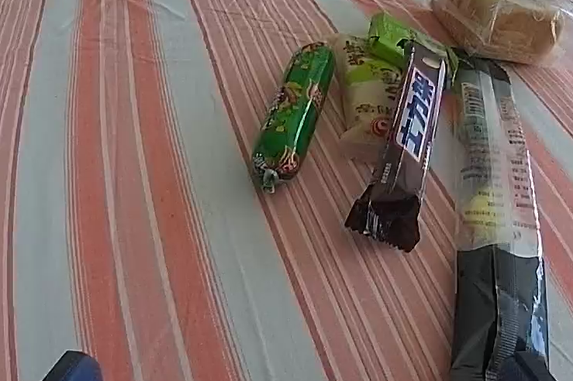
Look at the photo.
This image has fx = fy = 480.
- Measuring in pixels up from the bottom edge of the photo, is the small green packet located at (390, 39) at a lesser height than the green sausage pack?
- No.
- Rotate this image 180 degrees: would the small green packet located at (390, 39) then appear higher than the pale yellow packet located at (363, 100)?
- No.
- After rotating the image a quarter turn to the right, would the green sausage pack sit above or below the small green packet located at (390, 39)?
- Above.
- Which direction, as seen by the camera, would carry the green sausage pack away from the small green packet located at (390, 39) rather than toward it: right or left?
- Left.
